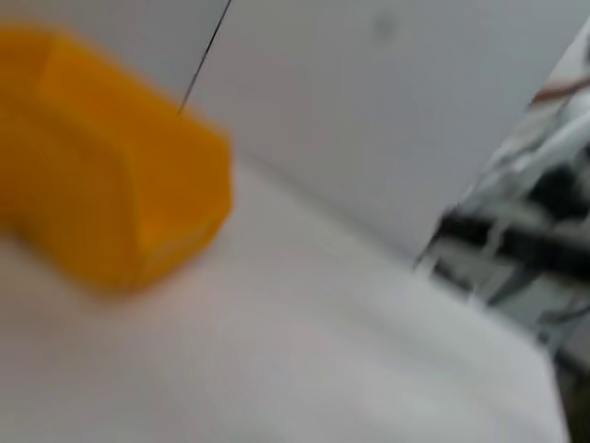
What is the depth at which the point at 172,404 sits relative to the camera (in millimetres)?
375

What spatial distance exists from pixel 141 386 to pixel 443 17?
1.878 feet

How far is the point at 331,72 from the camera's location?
0.753 m

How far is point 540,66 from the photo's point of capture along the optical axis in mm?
693

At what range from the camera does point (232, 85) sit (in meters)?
0.788

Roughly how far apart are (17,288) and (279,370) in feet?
0.691

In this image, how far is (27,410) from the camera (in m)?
0.318

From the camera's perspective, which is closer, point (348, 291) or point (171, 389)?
point (171, 389)

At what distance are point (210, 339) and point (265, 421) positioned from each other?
8.2 cm

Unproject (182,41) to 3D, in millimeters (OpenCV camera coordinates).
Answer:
(-138, -237, 733)

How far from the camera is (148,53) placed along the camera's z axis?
2.374ft

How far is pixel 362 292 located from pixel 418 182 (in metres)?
0.168

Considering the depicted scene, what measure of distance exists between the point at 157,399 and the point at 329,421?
0.466ft

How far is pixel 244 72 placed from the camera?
2.560 feet

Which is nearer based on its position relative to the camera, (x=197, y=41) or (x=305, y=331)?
(x=305, y=331)

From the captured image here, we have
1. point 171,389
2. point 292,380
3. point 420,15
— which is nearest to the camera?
point 171,389

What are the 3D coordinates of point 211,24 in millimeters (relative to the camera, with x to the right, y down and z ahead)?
(-104, -270, 763)

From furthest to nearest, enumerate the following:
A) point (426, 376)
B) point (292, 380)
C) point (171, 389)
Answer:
point (426, 376) > point (292, 380) > point (171, 389)

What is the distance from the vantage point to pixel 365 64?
740 millimetres

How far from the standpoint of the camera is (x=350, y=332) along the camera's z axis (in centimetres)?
59.9

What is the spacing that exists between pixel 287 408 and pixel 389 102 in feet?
1.493

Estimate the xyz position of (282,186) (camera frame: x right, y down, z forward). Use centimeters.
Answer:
(-0.9, -5.4, 80.4)

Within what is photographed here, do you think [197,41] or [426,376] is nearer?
[426,376]
